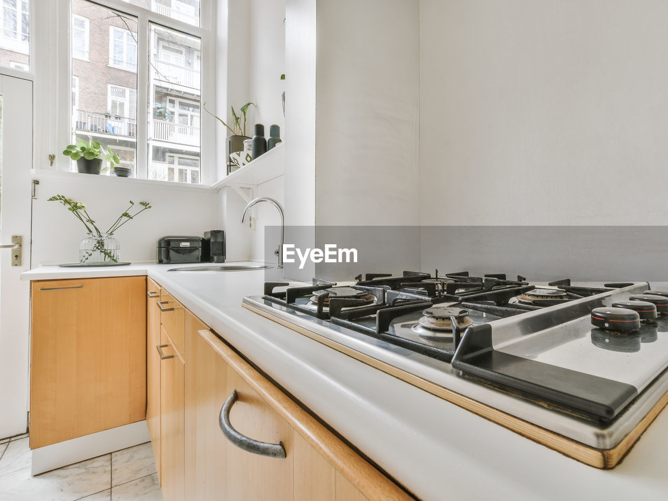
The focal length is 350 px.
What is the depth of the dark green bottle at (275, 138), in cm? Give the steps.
Opposite edges: (273, 124), (270, 150)
True size ≈ 13.5 cm
Size in the image = sqrt((273 - 270)^2 + (150 - 124)^2) = 26 px
Depth = focal length * true size / size in the image = 350 * 13.5 / 26 = 181.7 cm
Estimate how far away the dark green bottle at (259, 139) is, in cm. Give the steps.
Opposite edges: (258, 123), (258, 157)
True size ≈ 17.9 cm
Size in the image = 157 - 123 = 34 px
Depth = focal length * true size / size in the image = 350 * 17.9 / 34 = 184.3 cm
